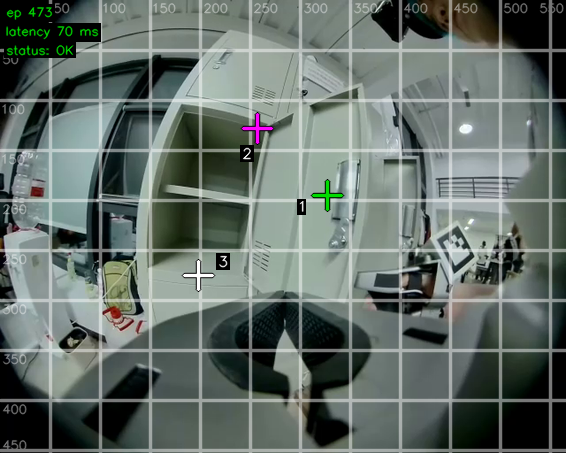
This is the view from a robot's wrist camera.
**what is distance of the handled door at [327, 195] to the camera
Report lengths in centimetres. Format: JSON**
{"estimate_cm": 20}

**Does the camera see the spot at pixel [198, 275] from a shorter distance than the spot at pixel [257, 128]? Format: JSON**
{"estimate": true}

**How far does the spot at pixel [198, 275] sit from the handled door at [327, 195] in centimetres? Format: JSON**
{"estimate_cm": 34}

